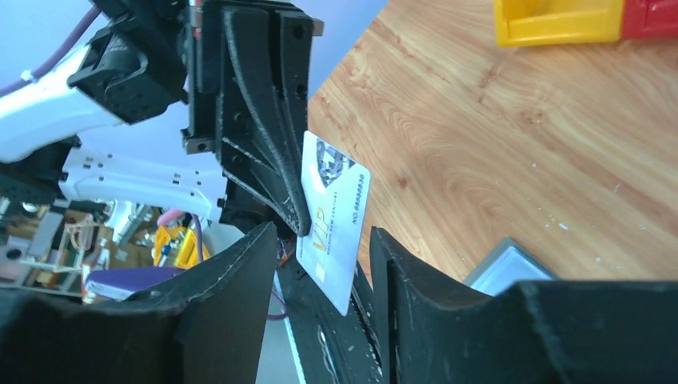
Weighing the spot at <550, 23> against the spot at <252, 80> for camera distance, the nearer is the spot at <252, 80>.
The camera is separated from the spot at <475, 23> by 18.6 inches.
The spot at <611, 176> appears at a camera distance of 11.8 inches.
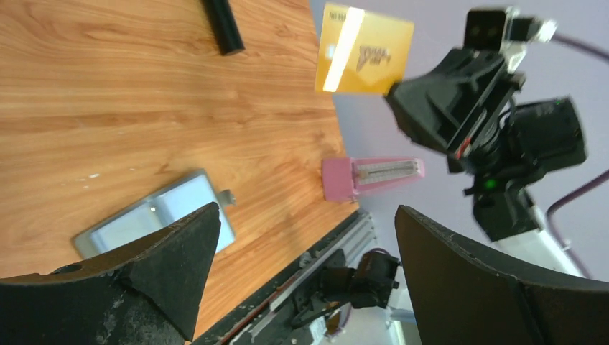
Weighing the spot at <290, 237> against the spot at <510, 54> for camera distance, the nearer is the spot at <510, 54>.
The camera is separated from the spot at <42, 179> by 10.6 inches.
The spot at <304, 69> appears at a camera distance of 27.1 inches.
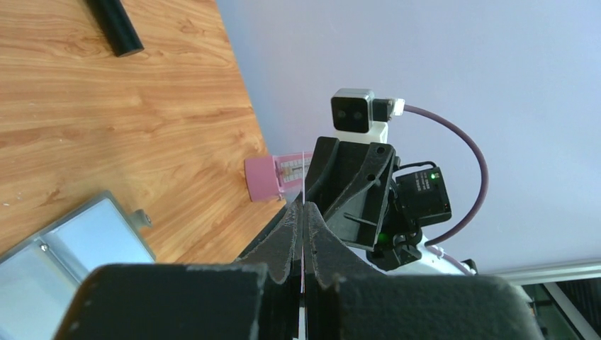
Weighing the spot at <169, 196> against the spot at <382, 27> for camera distance, the nearer is the spot at <169, 196>.
The camera is separated from the spot at <487, 158> by 27.6 inches.
The spot at <581, 33> appears at a camera distance of 23.4 inches.
